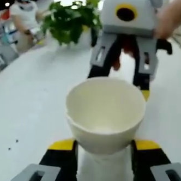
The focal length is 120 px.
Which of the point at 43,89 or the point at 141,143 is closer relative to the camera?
the point at 141,143

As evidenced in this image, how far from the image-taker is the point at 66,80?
395mm

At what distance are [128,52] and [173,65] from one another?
30.0 cm

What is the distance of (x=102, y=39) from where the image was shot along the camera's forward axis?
0.167 m

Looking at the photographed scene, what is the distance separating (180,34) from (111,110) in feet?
16.317

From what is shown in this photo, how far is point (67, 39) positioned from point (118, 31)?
1.479 feet

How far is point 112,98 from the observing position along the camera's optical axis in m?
0.133

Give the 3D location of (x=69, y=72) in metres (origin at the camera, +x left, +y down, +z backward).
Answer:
(0.082, -0.067, -0.434)

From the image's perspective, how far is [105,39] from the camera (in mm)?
166

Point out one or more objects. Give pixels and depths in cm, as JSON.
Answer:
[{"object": "white table", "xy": [7, 119], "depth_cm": 29.2}, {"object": "potted plant", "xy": [70, 18], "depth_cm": 44.2}, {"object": "person", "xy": [26, 10], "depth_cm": 91.5}, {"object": "single white paper cup", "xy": [105, 114], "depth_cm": 14.0}]

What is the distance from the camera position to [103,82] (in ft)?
0.425

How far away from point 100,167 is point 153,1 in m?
0.264

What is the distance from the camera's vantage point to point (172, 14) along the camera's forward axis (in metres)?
0.151

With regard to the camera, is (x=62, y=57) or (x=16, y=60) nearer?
(x=62, y=57)

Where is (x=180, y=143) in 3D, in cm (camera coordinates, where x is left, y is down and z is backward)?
(-17.3, 10.6, -15.7)

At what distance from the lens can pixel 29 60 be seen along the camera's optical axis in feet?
2.208

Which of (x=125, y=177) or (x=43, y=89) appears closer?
(x=125, y=177)

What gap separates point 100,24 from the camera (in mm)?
560
